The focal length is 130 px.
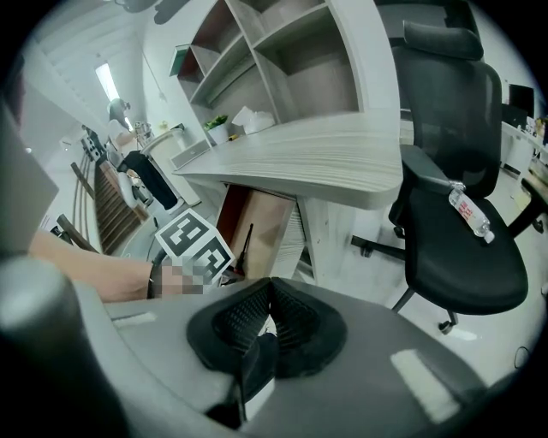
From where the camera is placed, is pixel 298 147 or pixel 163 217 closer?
pixel 298 147

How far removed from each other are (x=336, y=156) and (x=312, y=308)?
9.4 centimetres

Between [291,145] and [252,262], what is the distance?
0.780 ft

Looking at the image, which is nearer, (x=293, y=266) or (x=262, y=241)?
(x=293, y=266)

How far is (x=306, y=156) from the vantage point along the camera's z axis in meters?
0.089

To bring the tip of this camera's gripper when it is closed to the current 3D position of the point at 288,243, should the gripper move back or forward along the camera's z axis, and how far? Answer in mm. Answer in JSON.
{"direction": "forward", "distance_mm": 79}

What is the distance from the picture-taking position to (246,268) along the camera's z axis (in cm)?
28.1

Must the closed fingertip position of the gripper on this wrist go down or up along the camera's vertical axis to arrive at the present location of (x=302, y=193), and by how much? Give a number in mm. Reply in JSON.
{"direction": "up", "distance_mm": 65}

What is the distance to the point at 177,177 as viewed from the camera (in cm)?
108.2

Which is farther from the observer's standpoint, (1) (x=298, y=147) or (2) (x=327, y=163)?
(1) (x=298, y=147)

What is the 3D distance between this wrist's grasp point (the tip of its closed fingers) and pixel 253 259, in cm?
17.4

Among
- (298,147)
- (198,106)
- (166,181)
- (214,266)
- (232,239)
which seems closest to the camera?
(298,147)

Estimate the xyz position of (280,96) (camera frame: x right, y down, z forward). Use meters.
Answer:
(0.029, -0.383, 0.334)

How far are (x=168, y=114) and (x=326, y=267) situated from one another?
2.180 meters

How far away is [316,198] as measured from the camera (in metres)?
0.068

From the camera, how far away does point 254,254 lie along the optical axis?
0.887 feet

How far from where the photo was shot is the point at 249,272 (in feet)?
0.892

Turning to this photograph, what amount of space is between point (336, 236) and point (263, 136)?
31.4 cm

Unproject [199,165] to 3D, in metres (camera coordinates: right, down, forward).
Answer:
(-0.169, -0.115, 0.274)

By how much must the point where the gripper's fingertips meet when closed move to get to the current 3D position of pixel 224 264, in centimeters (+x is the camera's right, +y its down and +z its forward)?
(-6.0, 2.0, 6.7)

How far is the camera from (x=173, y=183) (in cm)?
110.7

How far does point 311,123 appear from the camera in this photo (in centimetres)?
21.4

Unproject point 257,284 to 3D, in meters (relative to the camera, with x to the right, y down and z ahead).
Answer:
(-0.011, 0.055, 0.094)

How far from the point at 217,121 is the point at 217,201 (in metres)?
0.528

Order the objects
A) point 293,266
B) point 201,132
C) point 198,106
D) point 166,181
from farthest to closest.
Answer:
1. point 166,181
2. point 201,132
3. point 198,106
4. point 293,266

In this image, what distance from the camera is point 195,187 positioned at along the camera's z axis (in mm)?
768

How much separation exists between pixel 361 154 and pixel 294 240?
5.86 inches
